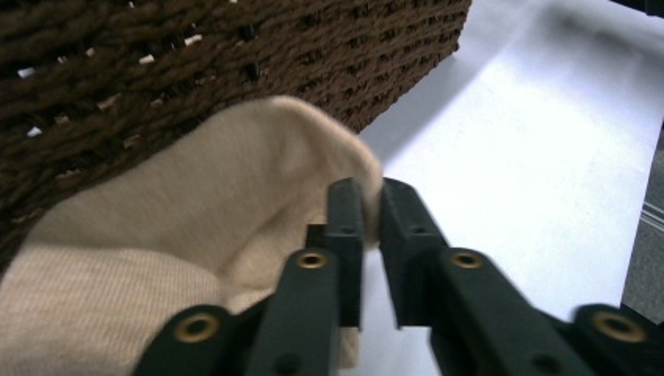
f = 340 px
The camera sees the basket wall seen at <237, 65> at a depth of 9.8cm.
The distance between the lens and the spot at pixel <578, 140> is 20.1cm.
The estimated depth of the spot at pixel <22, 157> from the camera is 6.8cm.
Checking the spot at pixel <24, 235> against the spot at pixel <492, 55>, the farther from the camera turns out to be the spot at pixel <492, 55>.
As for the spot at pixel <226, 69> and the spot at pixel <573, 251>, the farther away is the spot at pixel <573, 251>.
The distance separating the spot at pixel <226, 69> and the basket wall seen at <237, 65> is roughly 0.4cm.
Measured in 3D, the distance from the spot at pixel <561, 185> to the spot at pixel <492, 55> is 12.4cm.
